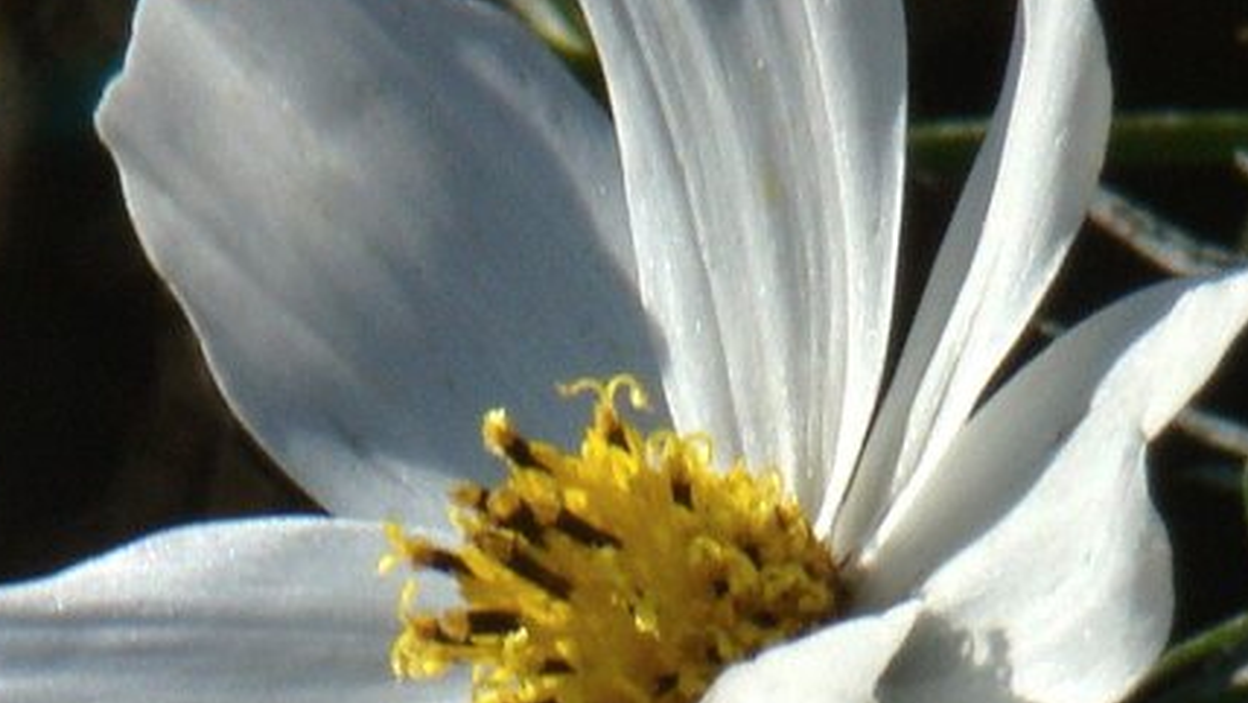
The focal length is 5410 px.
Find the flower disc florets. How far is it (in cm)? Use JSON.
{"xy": [605, 590], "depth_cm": 18.9}
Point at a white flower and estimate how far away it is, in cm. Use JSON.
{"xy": [505, 628], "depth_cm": 19.0}
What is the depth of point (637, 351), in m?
0.20
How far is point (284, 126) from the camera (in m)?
0.19
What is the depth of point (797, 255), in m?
0.18
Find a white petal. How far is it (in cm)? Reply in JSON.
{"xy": [1016, 141], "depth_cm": 16.0}
